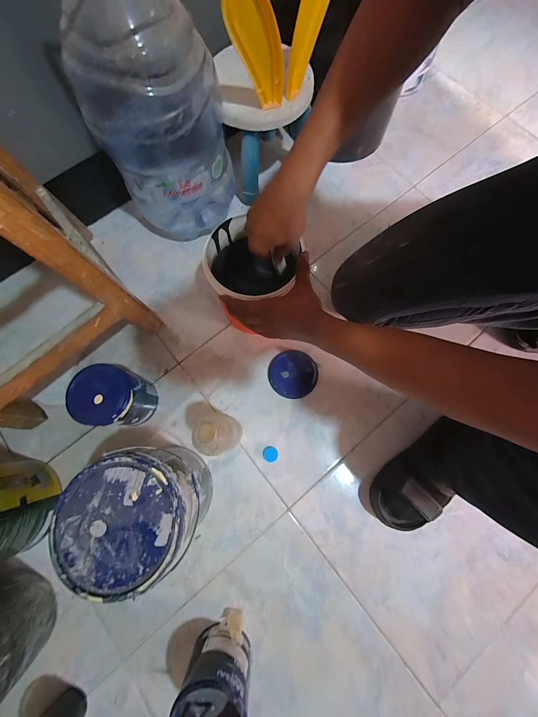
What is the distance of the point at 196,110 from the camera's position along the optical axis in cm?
43.2

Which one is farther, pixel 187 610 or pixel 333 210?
pixel 333 210

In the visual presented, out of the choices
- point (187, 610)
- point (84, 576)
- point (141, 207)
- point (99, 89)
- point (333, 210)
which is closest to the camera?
point (84, 576)

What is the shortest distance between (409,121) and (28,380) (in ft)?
3.71

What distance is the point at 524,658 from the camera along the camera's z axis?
0.48 metres

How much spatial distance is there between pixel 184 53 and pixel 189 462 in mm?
677

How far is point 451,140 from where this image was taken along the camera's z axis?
759 mm

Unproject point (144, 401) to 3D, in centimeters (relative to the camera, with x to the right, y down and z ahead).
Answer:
(-27.6, 9.5, 58.6)

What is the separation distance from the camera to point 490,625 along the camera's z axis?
478 millimetres

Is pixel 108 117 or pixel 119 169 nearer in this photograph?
pixel 108 117

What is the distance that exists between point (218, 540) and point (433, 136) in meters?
1.17

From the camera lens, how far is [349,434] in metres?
0.57

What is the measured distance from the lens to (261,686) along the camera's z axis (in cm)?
47.3

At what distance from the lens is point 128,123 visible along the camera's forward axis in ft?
1.35

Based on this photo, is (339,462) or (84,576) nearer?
(84,576)

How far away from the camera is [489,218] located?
1.273 feet

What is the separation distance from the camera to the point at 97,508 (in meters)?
0.37

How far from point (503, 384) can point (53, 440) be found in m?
0.78

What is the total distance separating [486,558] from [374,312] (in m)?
0.52

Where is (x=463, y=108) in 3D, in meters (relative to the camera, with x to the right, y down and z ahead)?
(0.573, -0.736, 0.779)

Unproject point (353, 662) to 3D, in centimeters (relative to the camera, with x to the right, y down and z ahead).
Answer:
(15.1, 54.5, 47.4)

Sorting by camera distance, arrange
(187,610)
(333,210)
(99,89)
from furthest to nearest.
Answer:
(333,210), (187,610), (99,89)

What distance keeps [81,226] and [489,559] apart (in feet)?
3.82
